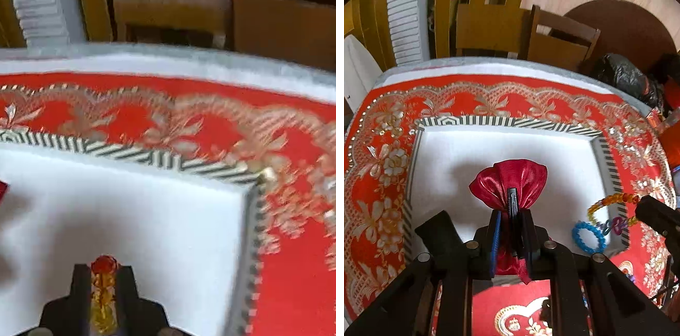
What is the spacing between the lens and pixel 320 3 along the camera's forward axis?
77.4 centimetres

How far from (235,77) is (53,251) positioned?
35.6 centimetres

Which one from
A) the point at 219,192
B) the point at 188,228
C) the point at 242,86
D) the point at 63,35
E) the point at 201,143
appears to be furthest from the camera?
the point at 63,35

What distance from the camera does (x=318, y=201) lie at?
1.032 feet

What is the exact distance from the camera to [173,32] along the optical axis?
37.46 inches

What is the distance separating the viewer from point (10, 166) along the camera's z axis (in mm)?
337

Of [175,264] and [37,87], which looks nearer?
[175,264]

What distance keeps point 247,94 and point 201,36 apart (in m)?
0.610

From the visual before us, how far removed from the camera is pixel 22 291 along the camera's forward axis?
0.241 m

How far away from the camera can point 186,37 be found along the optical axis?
0.964m

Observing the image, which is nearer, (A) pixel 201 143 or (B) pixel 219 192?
(B) pixel 219 192

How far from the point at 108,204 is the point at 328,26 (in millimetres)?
773

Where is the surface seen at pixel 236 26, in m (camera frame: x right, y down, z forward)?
(0.195, -0.366, 0.757)

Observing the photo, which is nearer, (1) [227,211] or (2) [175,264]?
(2) [175,264]

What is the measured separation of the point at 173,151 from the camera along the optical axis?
0.356m

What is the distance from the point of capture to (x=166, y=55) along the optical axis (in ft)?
1.641

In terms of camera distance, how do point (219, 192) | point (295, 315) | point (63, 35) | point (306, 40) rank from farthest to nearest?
point (63, 35), point (306, 40), point (219, 192), point (295, 315)

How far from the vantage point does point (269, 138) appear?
1.225 feet

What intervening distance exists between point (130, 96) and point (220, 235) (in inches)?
9.27

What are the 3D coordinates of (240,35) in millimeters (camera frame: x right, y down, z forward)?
(205, -347, 772)

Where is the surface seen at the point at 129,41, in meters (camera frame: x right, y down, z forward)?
(-0.111, -0.410, 0.958)

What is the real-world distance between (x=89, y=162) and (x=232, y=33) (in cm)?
64.0

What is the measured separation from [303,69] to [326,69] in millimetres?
398
